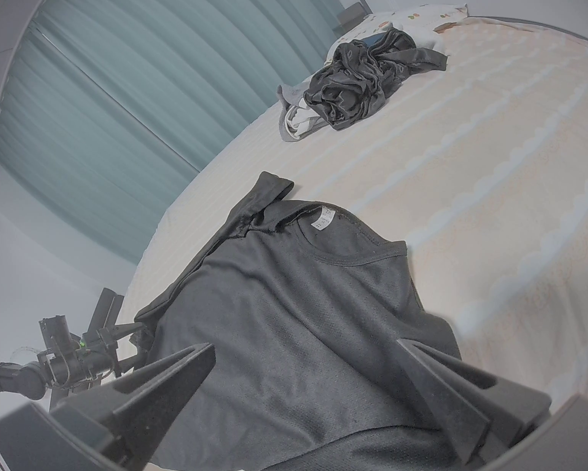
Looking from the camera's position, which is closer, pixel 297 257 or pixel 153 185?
pixel 297 257

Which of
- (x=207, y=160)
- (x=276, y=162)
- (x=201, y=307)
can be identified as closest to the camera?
(x=201, y=307)

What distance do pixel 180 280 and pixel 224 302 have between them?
0.209 meters

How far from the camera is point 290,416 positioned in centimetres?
12.1

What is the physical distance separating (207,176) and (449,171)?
1.006m

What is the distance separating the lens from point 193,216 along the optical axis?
2.158 ft

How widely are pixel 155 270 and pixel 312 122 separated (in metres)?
0.703

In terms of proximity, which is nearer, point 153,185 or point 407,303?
point 407,303

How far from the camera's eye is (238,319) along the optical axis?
8.83 inches

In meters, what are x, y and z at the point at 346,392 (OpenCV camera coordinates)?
(0.037, 0.110, 0.112)

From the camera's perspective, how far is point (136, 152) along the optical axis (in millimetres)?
1342

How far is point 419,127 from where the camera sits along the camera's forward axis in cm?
21.8

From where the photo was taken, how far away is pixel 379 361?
113mm

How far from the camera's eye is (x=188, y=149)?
144.9 centimetres

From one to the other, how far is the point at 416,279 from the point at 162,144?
187.2cm

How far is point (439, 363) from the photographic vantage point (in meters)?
0.057

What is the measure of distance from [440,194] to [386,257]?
8.1 centimetres

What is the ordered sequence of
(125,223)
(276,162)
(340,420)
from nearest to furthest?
(340,420)
(276,162)
(125,223)

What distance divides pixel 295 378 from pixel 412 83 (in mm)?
503

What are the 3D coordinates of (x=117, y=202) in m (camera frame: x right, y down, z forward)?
(-1.772, -0.358, 1.578)

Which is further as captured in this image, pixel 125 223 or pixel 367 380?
pixel 125 223

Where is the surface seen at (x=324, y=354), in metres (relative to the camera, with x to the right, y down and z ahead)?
(0.024, 0.095, 0.140)

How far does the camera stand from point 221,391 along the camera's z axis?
17.6 centimetres
